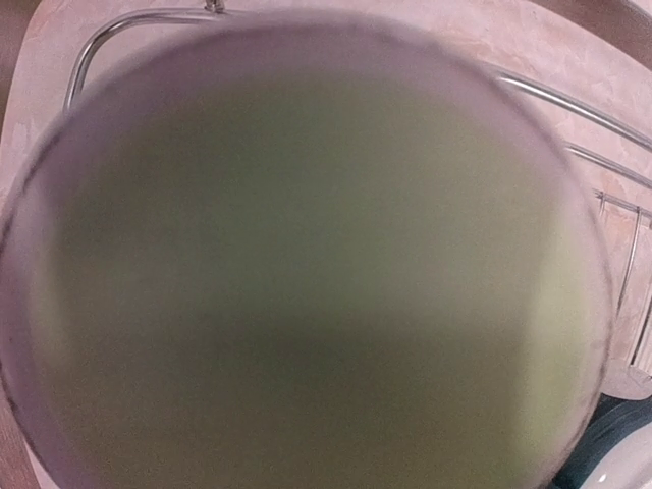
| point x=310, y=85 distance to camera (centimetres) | 9.3 |
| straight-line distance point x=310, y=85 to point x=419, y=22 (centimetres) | 8.7 |
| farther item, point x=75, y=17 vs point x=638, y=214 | point x=638, y=214 |
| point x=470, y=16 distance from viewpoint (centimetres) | 13.9 |
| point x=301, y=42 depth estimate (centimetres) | 9.5 |
